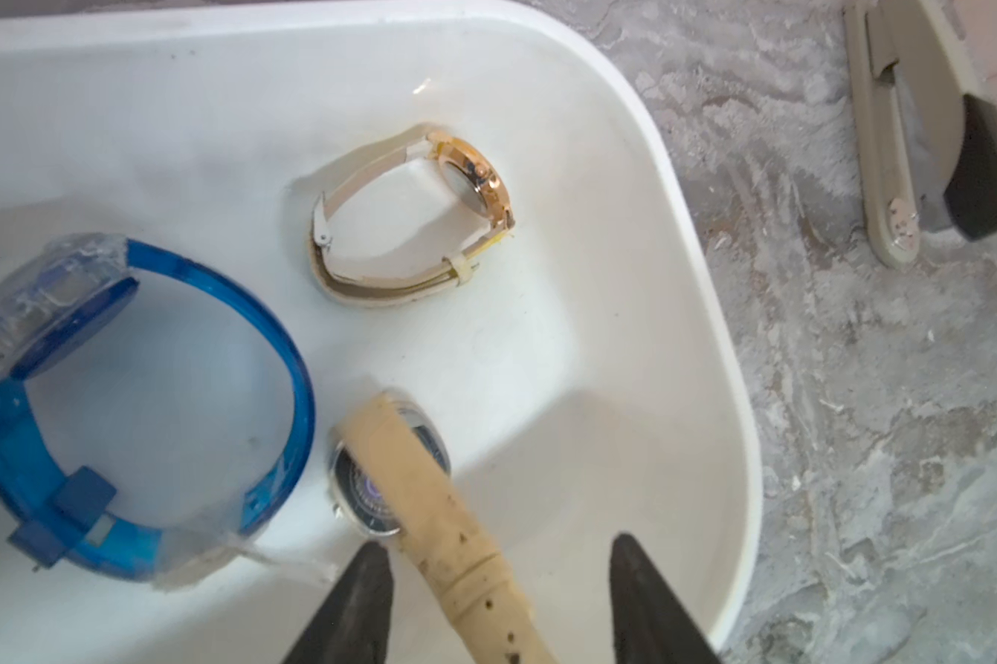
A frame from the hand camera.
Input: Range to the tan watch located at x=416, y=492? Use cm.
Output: 12.9 centimeters
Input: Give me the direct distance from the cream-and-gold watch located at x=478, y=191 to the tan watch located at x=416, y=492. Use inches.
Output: 3.4 inches
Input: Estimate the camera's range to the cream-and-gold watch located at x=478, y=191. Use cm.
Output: 16.1 centimeters
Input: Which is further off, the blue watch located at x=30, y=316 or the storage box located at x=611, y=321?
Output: the storage box
